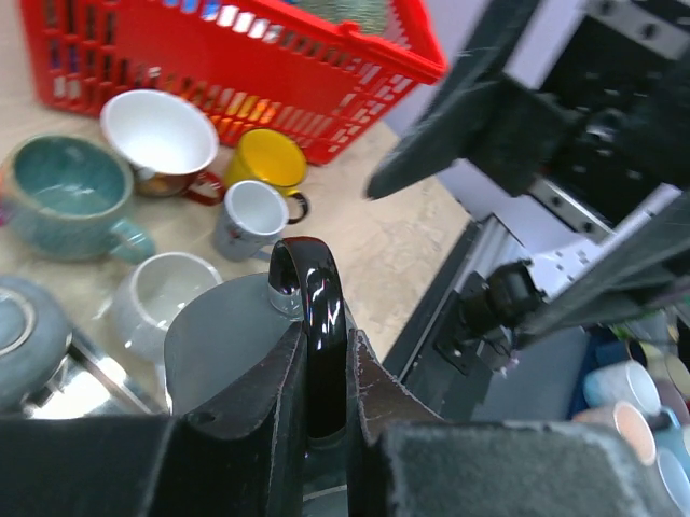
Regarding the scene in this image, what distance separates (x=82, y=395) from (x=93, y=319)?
72mm

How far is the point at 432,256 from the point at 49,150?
54.8 centimetres

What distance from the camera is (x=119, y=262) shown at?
43.5 centimetres

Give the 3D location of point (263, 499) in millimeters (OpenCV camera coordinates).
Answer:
(-13, 34, 60)

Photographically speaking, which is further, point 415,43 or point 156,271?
point 415,43

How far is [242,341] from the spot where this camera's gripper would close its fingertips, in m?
0.031

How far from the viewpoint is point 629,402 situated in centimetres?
68.1

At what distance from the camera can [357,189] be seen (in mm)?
698

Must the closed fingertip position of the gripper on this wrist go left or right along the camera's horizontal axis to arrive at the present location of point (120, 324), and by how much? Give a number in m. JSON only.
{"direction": "left", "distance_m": 0.191}

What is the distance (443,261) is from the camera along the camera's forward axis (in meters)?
0.737

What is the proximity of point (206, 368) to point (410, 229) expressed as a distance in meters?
0.603

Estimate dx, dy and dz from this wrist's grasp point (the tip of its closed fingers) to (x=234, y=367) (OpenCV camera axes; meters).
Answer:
(-0.032, 0.012, -0.005)

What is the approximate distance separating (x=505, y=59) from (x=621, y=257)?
0.330 feet

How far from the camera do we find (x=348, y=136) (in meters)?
0.608

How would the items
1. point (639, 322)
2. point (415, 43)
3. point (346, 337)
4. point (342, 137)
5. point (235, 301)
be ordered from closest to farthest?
point (346, 337), point (235, 301), point (415, 43), point (342, 137), point (639, 322)

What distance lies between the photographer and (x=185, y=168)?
1.572 ft

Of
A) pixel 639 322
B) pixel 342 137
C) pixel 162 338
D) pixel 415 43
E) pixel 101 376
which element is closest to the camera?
pixel 162 338

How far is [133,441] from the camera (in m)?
0.032

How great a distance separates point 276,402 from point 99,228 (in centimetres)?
36.0

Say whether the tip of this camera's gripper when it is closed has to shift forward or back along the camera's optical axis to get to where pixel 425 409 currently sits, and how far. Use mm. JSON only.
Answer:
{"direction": "back", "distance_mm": 71}

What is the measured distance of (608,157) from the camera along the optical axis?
7.51 inches

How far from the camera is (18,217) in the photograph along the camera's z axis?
13.60 inches

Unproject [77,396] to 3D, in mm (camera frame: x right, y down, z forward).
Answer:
(-240, 118, 363)

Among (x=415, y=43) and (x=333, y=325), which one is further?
(x=415, y=43)

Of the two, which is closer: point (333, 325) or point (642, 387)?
point (333, 325)

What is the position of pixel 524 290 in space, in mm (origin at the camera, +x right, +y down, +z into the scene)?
(231, 38, 561)

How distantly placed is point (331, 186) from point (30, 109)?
385 mm
